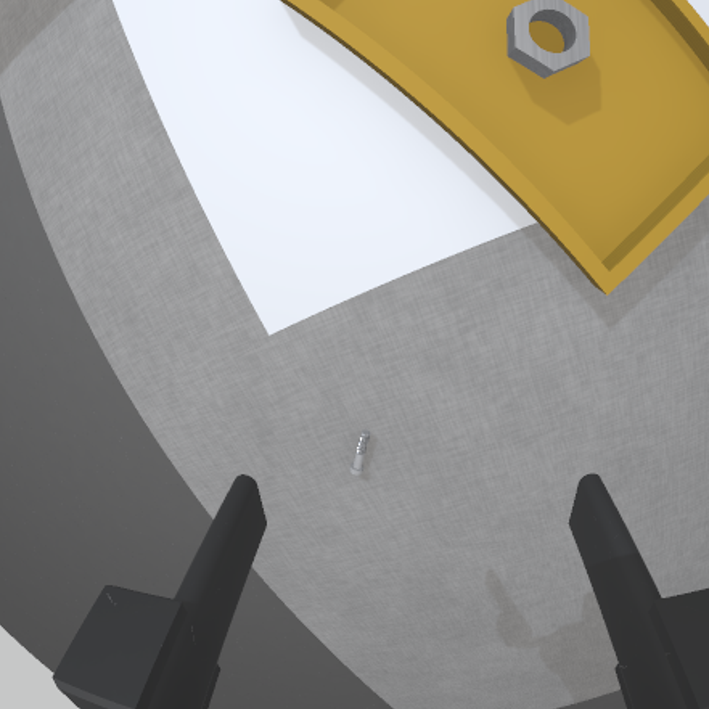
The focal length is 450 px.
The hand-frame displacement from the fingertips to the nut located at column 557, row 18 is 59 mm to the right, 144 mm up and 116 mm forward.
To grasp pixel column 553, row 425, the jaws have to slide right.
Moving straight along its axis, the tool tip reaches the level of pixel column 446, row 391 after 133 mm.
Relative to the gripper, pixel column 446, row 391 is on the right.
The bolt located at column 360, row 454 is located 151 mm from the end effector's fingertips.
Laterally, the tray located at column 573, row 124 lies away from the gripper tips by 69 mm to the right.
